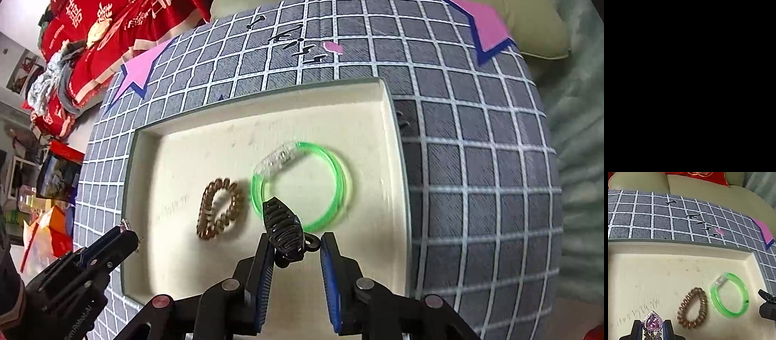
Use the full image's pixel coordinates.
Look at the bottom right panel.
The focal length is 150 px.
What's the depth to the pink heart stone at pixel (x=652, y=323), in mm? Digits only. 110
Find the real distance, not the image one, between point (x=731, y=178) and the pink heart stone at pixel (x=652, y=323). Measure in mm. Digits only. 1136
Find the depth of point (x=743, y=320). Measure in mm. Digits only. 226
How far away does the cream tray at pixel (x=663, y=272) sit from the point where this was shot, in mm? Digits only. 219
How far does point (x=642, y=199) lie from the point of view of this shot, in mm? Digits only. 323
So which is further, point (x=731, y=178) or point (x=628, y=181)? point (x=731, y=178)
For this photo, is point (x=721, y=240) or point (x=686, y=198) closer to the camera? point (x=721, y=240)
How far off is point (x=718, y=295) from whoever took this picture, in mm? Digits only. 233
